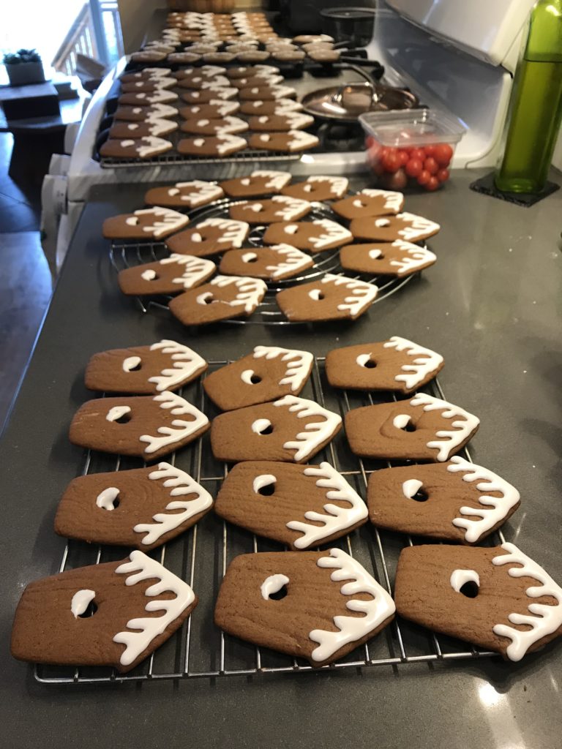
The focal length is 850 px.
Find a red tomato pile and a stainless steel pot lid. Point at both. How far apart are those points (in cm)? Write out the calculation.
Red tomato pile: pixel (409, 164), depth: about 136.4 cm
Stainless steel pot lid: pixel (356, 100), depth: about 164.7 cm
Difference across the image: about 20.3 cm
Depth difference = 164.7 - 136.4 = 28.3 cm
Total distance = sqrt(difference across the image^2 + depth difference^2) = sqrt(20.3^2 + 28.3^2) = 34.8 cm
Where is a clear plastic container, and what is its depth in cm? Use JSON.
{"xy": [410, 148], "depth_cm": 135.9}
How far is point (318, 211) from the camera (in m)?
1.34
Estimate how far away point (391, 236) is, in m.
1.20
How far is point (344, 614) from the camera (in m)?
0.76
